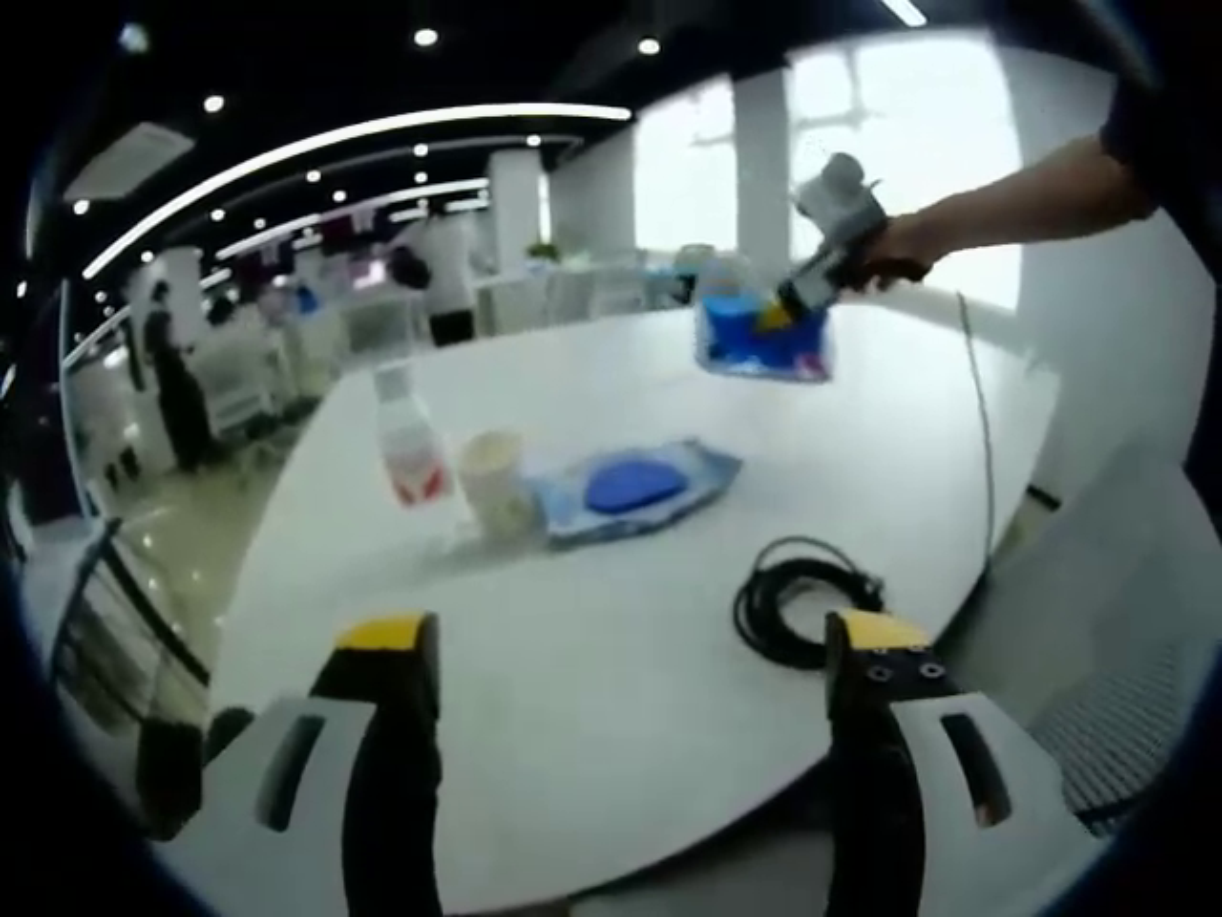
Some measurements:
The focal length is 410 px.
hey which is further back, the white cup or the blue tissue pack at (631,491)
The blue tissue pack
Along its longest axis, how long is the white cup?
9.9cm
